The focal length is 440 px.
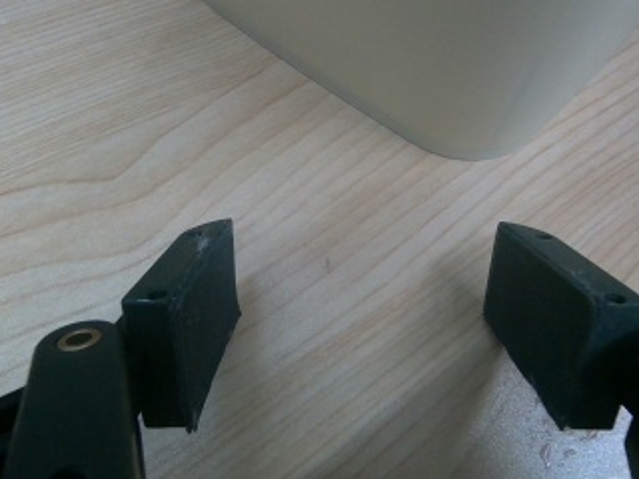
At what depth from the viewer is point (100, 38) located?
0.492ft

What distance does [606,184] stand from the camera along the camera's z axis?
0.411 feet

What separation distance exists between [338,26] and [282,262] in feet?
0.220

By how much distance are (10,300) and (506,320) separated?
4.55 inches

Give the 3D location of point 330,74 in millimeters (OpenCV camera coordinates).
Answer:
(3, -51, 135)

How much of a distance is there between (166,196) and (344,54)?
65mm

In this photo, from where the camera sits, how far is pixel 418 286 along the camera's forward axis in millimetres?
110

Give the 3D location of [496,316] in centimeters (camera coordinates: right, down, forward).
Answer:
(4.1, 1.8, 10.0)

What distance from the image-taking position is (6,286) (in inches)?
4.26

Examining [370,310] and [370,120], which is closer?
[370,310]

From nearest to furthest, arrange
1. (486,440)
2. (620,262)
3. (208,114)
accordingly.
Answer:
(486,440) → (620,262) → (208,114)

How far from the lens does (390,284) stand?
0.110m

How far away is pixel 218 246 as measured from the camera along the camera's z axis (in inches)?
3.25

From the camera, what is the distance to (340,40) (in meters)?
0.123

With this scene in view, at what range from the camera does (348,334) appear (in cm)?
10.4

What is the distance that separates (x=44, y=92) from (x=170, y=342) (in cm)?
11.6

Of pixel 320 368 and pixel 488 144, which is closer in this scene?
pixel 320 368

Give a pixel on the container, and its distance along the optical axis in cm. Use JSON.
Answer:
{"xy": [460, 90], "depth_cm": 10.7}
